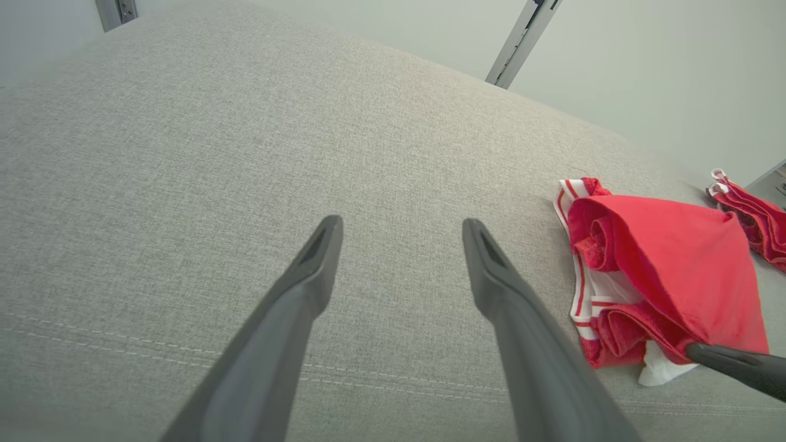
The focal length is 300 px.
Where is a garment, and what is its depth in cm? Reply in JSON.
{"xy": [667, 293], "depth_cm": 18.3}
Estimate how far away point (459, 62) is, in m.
0.831
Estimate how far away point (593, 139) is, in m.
0.461
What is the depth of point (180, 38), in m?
0.306
